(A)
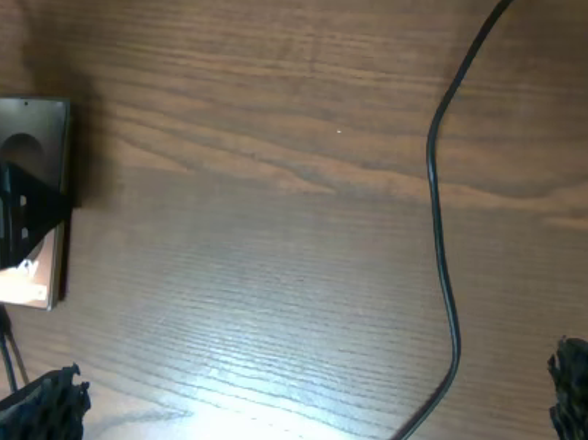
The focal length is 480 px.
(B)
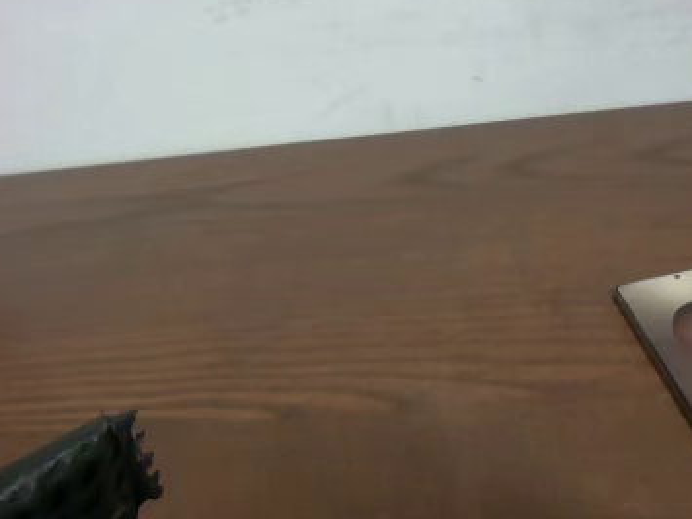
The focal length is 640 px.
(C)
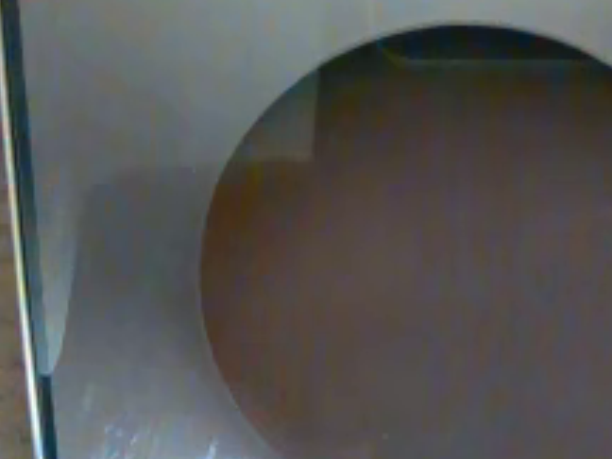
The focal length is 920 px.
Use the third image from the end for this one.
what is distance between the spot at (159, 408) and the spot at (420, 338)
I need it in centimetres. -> The Euclidean distance from the spot at (159, 408) to the spot at (420, 338) measures 20.2 cm.
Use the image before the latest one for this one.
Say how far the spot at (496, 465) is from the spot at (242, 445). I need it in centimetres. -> The real-world distance between the spot at (496, 465) and the spot at (242, 445) is approximately 12.4 cm.
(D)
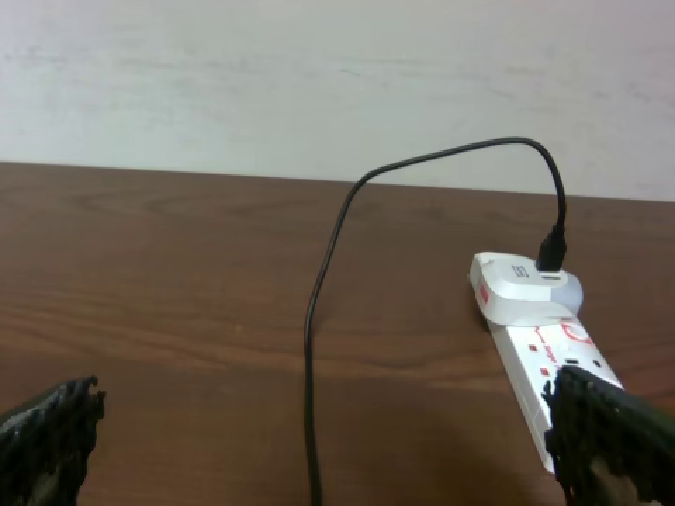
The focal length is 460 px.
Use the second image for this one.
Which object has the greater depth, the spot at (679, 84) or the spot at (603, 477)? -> As for the spot at (679, 84) and the spot at (603, 477), the farther away is the spot at (679, 84).
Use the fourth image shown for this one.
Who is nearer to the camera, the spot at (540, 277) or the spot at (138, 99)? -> Of the spot at (540, 277) and the spot at (138, 99), the lower depth value goes to the spot at (540, 277).
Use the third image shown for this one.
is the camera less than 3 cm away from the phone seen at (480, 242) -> No.
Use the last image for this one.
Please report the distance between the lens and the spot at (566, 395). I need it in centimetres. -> The estimated depth of the spot at (566, 395) from the camera is 8.9 cm.
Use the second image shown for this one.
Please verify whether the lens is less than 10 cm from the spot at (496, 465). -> No.
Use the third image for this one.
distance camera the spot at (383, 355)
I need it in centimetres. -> Looking through the camera, the spot at (383, 355) is about 7.9 cm away.
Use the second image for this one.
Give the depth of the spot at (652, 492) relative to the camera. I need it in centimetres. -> Along the camera's viewing axis, the spot at (652, 492) is 25.3 cm out.
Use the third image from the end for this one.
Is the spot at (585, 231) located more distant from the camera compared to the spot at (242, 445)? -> Yes.
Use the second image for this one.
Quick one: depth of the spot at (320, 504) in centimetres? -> The spot at (320, 504) appears at a camera distance of 28.7 cm.
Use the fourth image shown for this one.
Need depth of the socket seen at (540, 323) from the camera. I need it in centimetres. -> Seen from the camera, the socket seen at (540, 323) lies at a depth of 33.9 cm.
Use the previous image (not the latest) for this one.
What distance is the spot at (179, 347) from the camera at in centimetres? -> Relative to the camera, the spot at (179, 347) sits at a depth of 8.1 cm.
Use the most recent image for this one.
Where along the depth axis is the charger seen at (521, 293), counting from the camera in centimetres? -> The distance between the lens and the charger seen at (521, 293) is 32.6 cm.
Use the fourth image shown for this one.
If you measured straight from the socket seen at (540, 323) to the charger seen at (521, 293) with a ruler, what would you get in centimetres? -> The vector from the socket seen at (540, 323) to the charger seen at (521, 293) has a length of 3.3 cm.
